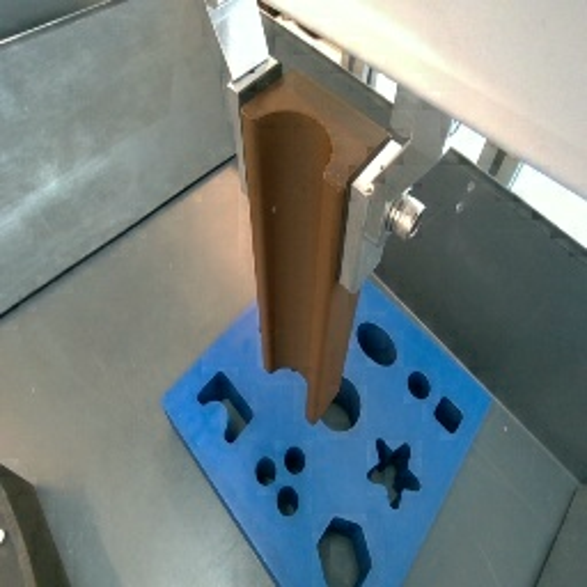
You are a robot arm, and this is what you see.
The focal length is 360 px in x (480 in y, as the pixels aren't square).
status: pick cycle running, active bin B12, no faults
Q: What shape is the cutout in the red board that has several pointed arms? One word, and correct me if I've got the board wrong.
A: Blue
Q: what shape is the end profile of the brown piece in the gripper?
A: Block with a rounded notch
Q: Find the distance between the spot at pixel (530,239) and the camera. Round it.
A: approximately 32 cm
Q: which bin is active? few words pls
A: Bin B12
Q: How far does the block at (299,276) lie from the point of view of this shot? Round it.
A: approximately 17 cm
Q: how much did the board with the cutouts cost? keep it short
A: Can't tell from the photo
